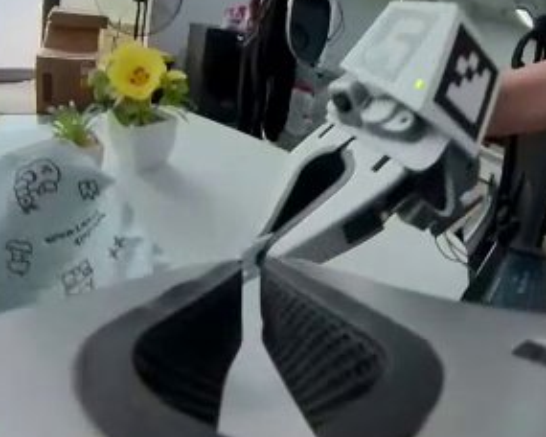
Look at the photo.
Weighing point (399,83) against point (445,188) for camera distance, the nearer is point (399,83).
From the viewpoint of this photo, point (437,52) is 11.8 centimetres away.
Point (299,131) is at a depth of 284.1 centimetres.
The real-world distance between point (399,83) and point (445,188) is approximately 6.9 centimetres.
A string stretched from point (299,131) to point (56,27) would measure 248.0 centimetres.
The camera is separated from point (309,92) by 274.4 centimetres.
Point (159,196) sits 31.8 centimetres from the camera.
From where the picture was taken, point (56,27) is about 161.7 centimetres away.
